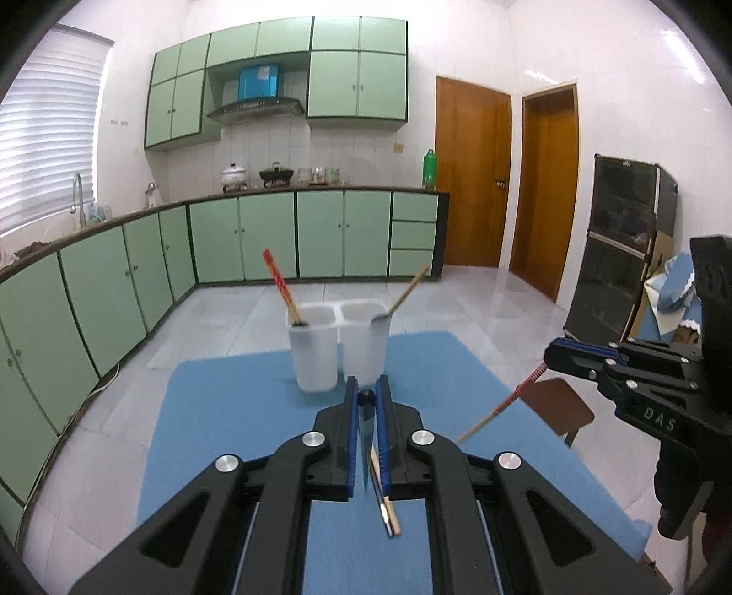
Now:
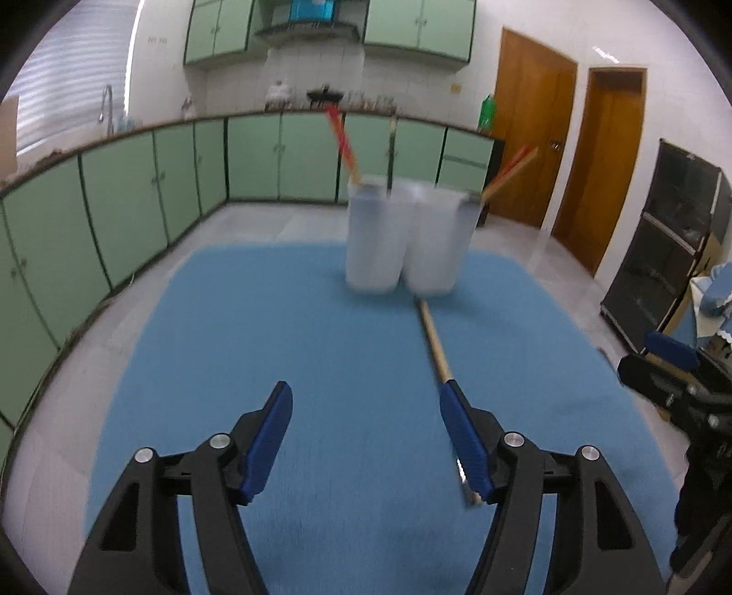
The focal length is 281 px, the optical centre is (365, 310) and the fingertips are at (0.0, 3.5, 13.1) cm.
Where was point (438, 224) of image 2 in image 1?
[358, 338]
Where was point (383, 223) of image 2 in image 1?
[316, 345]
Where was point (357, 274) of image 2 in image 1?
[304, 381]
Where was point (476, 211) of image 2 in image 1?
[385, 322]
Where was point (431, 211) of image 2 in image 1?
[351, 329]
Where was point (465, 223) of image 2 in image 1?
[377, 334]
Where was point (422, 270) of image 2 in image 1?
[353, 371]
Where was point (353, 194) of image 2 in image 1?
[290, 329]
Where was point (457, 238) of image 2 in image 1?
[375, 345]
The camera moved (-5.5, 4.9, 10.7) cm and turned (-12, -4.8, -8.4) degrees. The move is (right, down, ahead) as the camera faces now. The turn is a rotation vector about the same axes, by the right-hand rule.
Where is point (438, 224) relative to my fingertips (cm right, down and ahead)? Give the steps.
Match in image 1: (358, 338)
Lens distortion: too large to triangulate
Depth ≈ 28.3 cm
Right of the camera ≈ 7.8 cm
Down from the camera ≈ -9.1 cm
Offset = (right, down, depth) - fingertips = (7.8, -9.1, 28.3) - (0.0, 3.5, 13.1) = (7.8, -12.6, 15.2) cm
Between the fingers? no
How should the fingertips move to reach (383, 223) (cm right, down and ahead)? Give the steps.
Match in image 1: (316, 345)
Lens distortion: too large to triangulate
Depth ≈ 27.3 cm
Right of the camera ≈ 1.8 cm
Down from the camera ≈ -8.8 cm
Offset = (right, down, depth) - fingertips = (1.8, -8.8, 27.3) - (0.0, 3.5, 13.1) = (1.8, -12.3, 14.2) cm
Between the fingers? no
